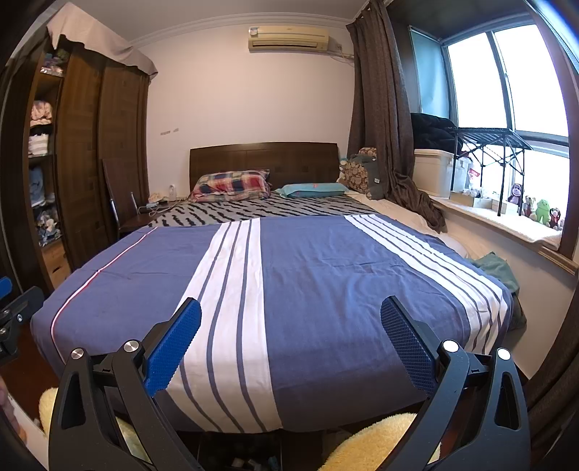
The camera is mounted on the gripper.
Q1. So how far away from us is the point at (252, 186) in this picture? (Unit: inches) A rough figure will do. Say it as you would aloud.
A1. Seventy inches

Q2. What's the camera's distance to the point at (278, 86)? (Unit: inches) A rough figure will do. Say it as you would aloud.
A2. Seventy-five inches

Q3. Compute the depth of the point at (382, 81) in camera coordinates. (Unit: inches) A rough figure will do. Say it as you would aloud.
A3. Fifty-two inches

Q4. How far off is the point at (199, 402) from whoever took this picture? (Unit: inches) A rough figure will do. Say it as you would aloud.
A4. Twelve inches

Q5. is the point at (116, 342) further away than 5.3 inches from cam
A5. Yes

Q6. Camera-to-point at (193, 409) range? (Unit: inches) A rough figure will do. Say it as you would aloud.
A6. Twelve inches

